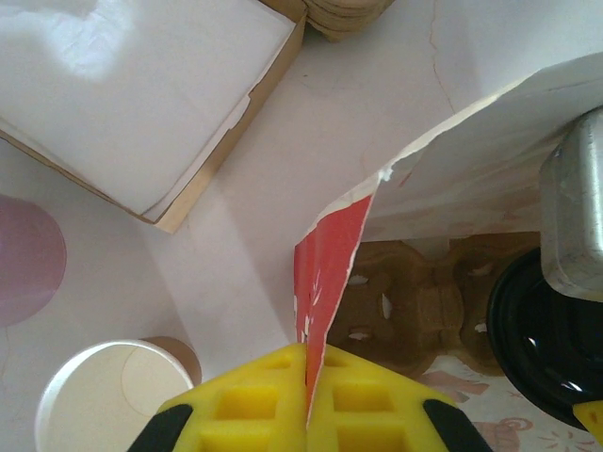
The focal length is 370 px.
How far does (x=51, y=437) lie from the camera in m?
0.21

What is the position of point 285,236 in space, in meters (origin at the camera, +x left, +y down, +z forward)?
(0.014, 0.010, 0.322)

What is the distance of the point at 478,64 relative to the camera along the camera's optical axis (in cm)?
36.2

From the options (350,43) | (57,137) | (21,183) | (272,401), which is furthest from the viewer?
(350,43)

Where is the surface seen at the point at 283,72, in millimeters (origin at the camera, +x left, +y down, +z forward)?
(17, -138, 333)

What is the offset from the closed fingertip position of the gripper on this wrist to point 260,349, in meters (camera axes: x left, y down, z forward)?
(0.036, 0.069, 0.215)

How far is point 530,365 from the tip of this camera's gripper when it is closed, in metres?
0.14

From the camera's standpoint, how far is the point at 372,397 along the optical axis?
72 millimetres

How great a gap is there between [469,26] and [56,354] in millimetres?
479

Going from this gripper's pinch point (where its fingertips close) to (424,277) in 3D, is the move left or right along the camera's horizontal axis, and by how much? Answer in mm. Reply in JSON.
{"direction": "right", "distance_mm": 90}

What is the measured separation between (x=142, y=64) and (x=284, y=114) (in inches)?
4.84

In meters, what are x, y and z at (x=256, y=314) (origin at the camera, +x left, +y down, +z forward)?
(0.038, 0.075, 0.311)

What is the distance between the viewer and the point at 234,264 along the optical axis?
315 millimetres

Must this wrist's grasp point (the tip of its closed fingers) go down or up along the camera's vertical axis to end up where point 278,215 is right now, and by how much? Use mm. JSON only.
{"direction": "up", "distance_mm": 44}

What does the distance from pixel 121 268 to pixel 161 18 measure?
0.689 feet

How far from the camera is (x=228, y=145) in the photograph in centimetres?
30.5

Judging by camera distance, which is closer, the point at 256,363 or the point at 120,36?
the point at 256,363

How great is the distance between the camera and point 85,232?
0.31 meters

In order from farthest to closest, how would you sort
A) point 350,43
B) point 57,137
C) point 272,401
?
point 350,43 → point 57,137 → point 272,401

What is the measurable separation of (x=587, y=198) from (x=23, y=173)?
37.6 centimetres

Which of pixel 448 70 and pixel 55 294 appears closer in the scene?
pixel 55 294

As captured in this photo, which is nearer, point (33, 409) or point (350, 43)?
point (33, 409)

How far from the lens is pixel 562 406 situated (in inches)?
6.58

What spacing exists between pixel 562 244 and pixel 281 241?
250mm

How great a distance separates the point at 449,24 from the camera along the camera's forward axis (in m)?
0.36

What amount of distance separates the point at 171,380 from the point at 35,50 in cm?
27.9

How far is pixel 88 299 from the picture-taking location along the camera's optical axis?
30.0 cm
